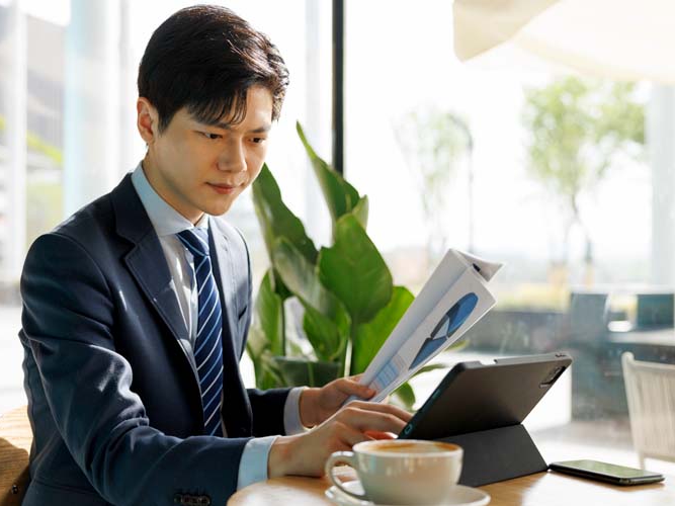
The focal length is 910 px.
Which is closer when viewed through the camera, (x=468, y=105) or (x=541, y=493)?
(x=541, y=493)

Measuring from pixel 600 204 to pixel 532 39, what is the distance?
83 cm

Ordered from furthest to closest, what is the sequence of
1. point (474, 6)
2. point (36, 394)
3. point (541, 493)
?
point (474, 6) → point (36, 394) → point (541, 493)

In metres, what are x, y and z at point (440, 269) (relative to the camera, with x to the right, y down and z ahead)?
(0.14, 0.02, 1.23)

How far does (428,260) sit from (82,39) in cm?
160

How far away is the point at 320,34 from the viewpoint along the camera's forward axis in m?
3.94

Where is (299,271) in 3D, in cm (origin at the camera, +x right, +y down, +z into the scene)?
(-12, 6, 274)

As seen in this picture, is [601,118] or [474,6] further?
[601,118]

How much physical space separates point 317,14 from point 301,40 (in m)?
0.14

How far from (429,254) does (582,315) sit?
0.74 metres

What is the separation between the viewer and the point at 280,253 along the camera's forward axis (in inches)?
107

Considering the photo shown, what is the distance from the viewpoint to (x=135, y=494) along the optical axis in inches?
48.4

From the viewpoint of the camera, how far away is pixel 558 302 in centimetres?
330

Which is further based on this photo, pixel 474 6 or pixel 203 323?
pixel 474 6

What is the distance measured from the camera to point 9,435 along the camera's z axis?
4.92ft

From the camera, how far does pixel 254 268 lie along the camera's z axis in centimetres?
372

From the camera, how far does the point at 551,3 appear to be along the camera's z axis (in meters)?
2.18

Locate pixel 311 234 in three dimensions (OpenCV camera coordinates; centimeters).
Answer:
(-12, -8, 405)

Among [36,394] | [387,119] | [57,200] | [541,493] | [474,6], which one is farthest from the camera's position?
[387,119]

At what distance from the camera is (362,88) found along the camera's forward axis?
154 inches

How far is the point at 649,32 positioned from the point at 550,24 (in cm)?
27

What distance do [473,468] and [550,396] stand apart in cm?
224

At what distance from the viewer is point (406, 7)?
150 inches
